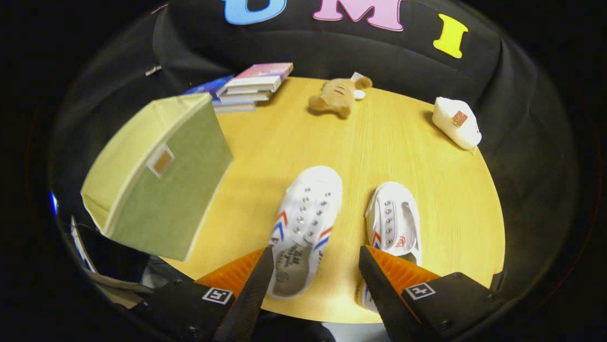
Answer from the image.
Query: What's the depth to point 273,224 (centimetres)? Number only.
Result: 27.3
Query: Could you check which is nearer to the camera, point 457,193 or the round wooden worktop at 399,137?
Result: point 457,193
Query: What depth would a depth sensor at the camera report for point 256,231 (centimetres)? Number only.
Result: 26.6
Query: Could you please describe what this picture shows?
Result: A pair of shoes sits on a wooden table in front of an open gripper, with a fabric storage box, some books and a soft toy around them and large letters on a dark backdrop behind.
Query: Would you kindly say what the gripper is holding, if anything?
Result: The gripper's jaws are open and don't appear to be holding anything.
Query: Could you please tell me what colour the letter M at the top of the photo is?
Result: Pink
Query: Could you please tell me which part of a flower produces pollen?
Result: Pollen is produced in the anther, which is part of the stamen.
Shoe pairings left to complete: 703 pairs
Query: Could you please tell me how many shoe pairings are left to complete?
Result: There are 703 pairs left to complete.
Query: How far into the scene is point 323,114, counting from the camera (centimetres)? Number only.
Result: 46.2
